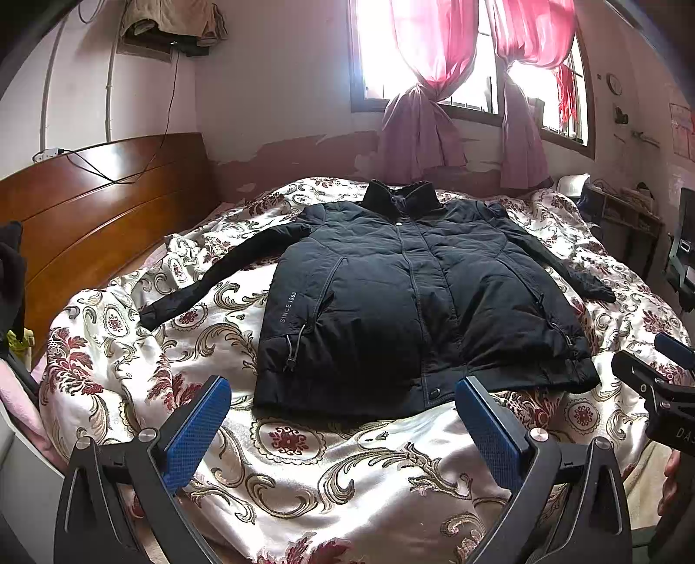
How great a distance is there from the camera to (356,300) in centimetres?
35.1

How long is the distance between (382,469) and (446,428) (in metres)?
0.068

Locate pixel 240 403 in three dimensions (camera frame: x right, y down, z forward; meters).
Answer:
(-0.119, 0.118, 0.278)

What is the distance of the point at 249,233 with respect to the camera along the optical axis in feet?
2.768

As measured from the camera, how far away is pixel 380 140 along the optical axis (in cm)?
118.6

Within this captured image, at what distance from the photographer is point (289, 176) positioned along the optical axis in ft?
4.473

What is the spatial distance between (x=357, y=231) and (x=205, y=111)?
4.488ft

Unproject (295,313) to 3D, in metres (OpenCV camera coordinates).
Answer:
(-0.062, 0.016, 0.342)

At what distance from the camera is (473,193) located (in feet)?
4.269

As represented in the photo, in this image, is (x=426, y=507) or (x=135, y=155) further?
(x=135, y=155)

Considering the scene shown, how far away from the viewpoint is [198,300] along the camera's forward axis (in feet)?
1.492

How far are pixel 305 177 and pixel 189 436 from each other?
58.78 inches

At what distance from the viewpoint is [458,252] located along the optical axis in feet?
1.536

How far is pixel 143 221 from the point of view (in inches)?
31.41

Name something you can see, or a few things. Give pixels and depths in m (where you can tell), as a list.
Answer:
- wooden headboard (100, 217)
- black padded jacket (417, 304): 0.376 m
- bed (348, 469): 0.221 m

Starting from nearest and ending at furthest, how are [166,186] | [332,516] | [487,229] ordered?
[332,516] → [487,229] → [166,186]

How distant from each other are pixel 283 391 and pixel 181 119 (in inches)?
59.17

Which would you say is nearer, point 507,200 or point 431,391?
point 431,391
